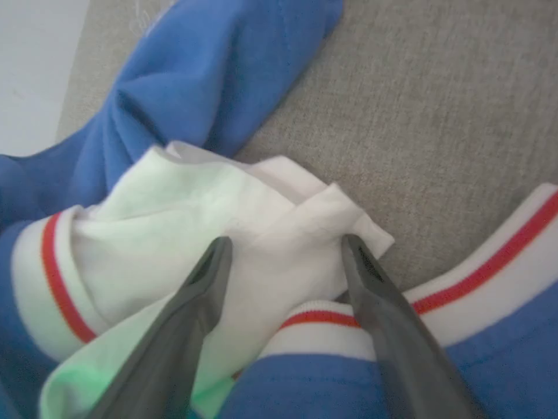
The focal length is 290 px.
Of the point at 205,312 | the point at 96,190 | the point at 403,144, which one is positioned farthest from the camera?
the point at 96,190

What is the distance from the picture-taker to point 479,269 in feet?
0.270

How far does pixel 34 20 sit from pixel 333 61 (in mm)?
367

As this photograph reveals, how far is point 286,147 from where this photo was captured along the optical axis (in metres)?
0.120

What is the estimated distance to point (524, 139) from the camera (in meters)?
0.083

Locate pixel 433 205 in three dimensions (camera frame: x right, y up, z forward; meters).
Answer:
(0.053, 0.001, 0.095)

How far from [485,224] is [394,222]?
28 millimetres

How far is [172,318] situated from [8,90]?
385mm

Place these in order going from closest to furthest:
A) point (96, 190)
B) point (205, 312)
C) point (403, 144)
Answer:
point (205, 312), point (403, 144), point (96, 190)

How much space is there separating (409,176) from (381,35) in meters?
0.056

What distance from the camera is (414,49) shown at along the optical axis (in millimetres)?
100

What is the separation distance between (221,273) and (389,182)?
0.065m

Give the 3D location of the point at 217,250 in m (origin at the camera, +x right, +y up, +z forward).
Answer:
(-0.019, -0.013, 0.093)

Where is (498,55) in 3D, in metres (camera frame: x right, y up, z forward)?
(0.073, 0.051, 0.087)

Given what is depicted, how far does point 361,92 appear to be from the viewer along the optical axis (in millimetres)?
108

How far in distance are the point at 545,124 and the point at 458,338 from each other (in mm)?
70

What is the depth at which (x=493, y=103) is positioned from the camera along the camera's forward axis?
87 millimetres

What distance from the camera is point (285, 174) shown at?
108 millimetres

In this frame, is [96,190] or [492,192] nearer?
[492,192]

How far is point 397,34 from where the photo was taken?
10.3cm

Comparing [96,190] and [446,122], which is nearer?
[446,122]

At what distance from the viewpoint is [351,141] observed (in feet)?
0.359

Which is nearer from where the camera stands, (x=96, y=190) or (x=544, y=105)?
(x=544, y=105)
